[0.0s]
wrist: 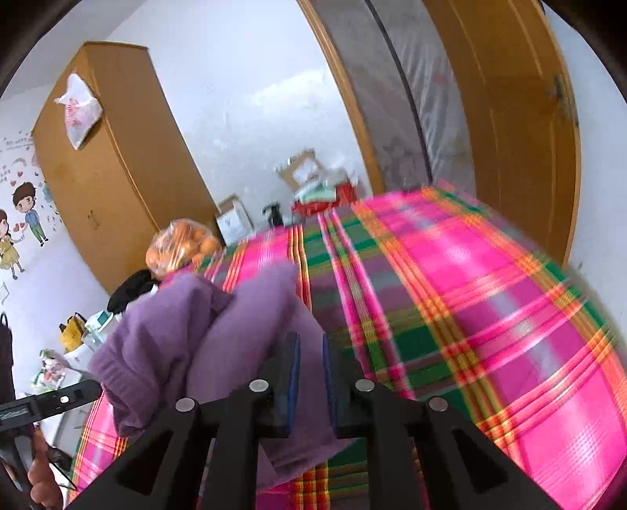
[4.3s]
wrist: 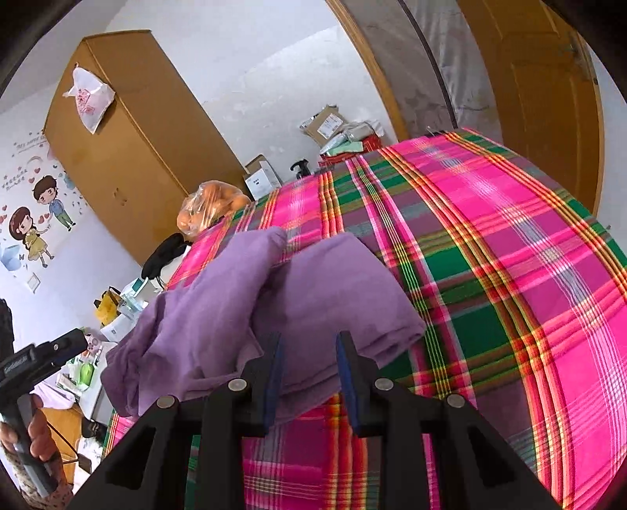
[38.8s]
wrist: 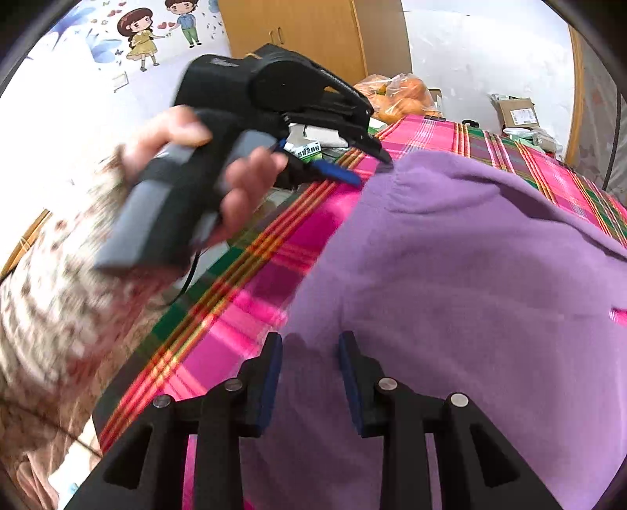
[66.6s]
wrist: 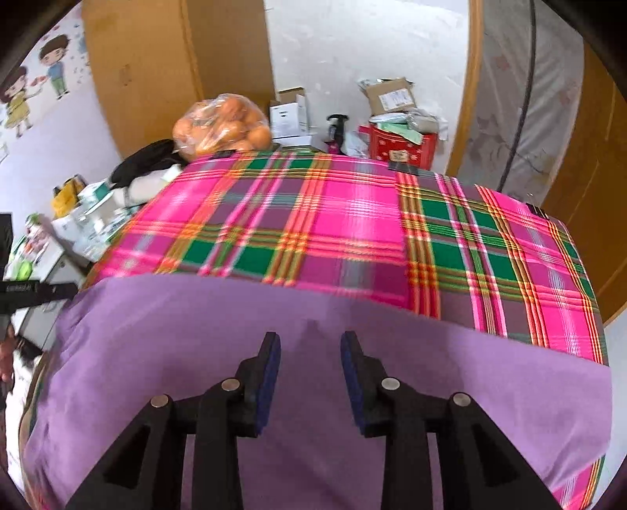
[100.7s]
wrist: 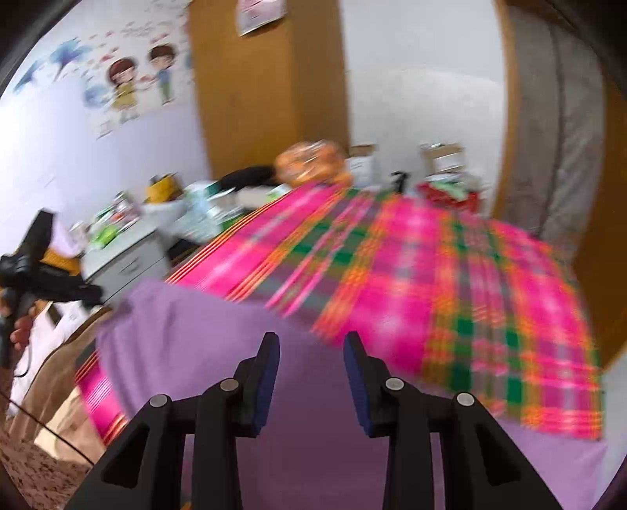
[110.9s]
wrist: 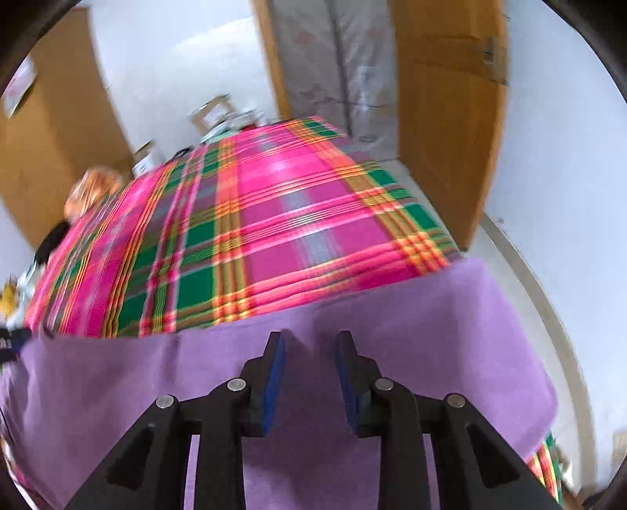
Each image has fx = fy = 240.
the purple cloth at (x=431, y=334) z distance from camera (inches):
4.5
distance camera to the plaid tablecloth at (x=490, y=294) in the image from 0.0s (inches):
7.7
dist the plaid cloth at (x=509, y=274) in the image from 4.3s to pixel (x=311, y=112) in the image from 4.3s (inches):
52.7
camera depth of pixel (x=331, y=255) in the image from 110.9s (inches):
7.0
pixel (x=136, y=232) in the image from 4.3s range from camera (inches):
45.9
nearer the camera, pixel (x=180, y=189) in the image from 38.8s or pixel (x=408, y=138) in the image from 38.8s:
pixel (x=180, y=189) in the image from 38.8s
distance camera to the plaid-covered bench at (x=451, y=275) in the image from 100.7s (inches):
12.8
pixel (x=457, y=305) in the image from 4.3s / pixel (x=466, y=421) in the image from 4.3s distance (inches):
5.3
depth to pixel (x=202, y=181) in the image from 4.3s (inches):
42.3
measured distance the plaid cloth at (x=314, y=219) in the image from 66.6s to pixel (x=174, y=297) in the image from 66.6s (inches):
6.6
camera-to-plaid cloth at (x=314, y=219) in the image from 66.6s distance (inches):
10.5
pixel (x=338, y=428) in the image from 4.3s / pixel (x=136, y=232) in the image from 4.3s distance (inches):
60.2
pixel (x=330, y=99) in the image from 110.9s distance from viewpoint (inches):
50.7
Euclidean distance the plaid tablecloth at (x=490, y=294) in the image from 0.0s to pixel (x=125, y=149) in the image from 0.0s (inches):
50.4
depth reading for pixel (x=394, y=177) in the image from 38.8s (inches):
8.4
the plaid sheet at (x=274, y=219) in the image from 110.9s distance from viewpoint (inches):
8.6
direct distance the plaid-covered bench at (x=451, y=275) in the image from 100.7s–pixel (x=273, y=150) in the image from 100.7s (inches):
42.3
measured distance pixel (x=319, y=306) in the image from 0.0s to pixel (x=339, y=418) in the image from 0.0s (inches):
8.5
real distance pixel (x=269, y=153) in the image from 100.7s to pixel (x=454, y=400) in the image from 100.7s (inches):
50.3
